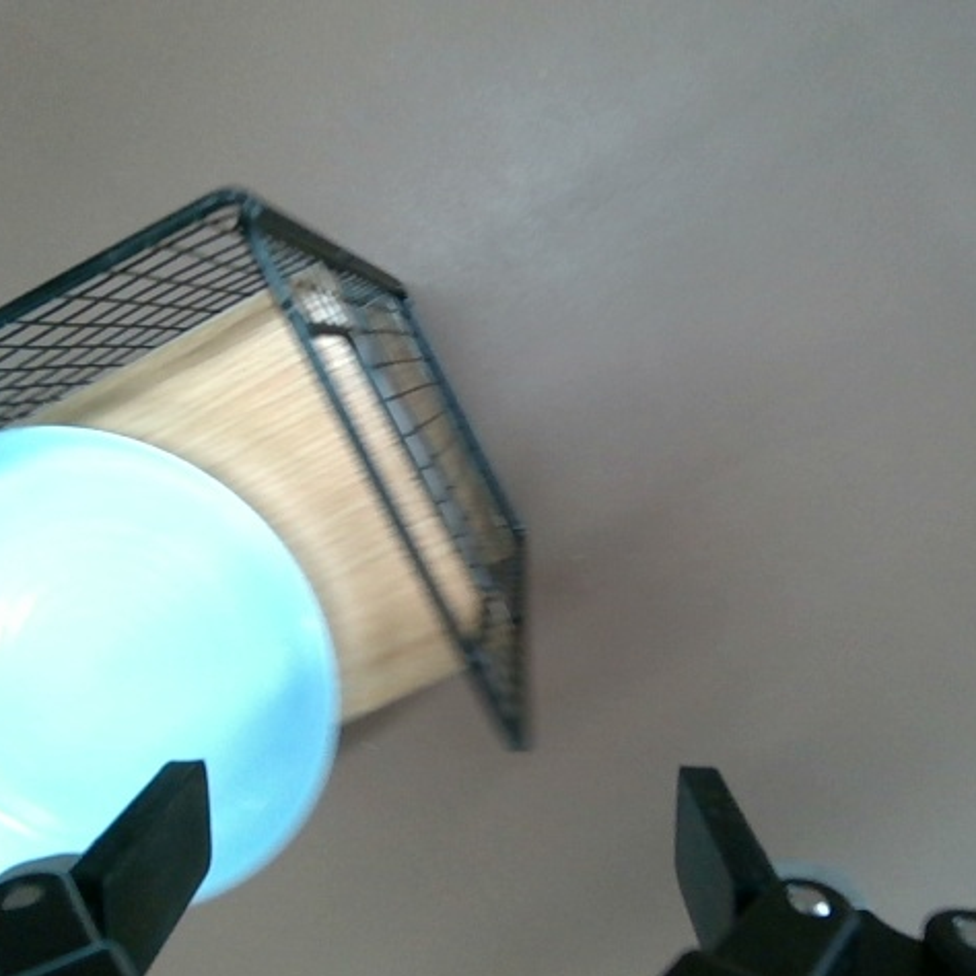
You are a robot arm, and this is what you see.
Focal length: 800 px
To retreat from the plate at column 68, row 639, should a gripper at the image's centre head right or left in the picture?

right

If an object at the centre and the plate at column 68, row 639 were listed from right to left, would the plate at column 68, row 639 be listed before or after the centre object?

after

